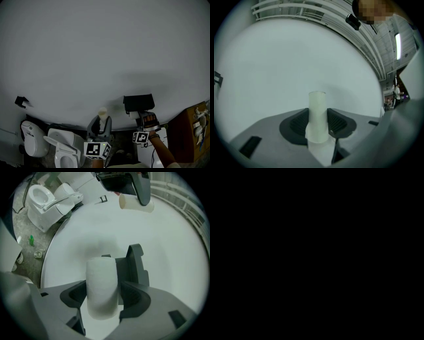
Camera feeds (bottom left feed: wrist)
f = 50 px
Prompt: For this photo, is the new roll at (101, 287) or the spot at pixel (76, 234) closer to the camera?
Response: the new roll at (101, 287)

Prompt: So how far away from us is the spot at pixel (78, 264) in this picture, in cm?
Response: approximately 24.3 centimetres

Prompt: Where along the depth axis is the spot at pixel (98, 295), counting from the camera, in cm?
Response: approximately 6.5 centimetres

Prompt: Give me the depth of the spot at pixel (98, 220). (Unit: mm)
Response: approximately 310 millimetres

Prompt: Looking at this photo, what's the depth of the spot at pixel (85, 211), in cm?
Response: approximately 41.3 centimetres

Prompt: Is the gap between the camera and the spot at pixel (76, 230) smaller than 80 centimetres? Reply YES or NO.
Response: YES

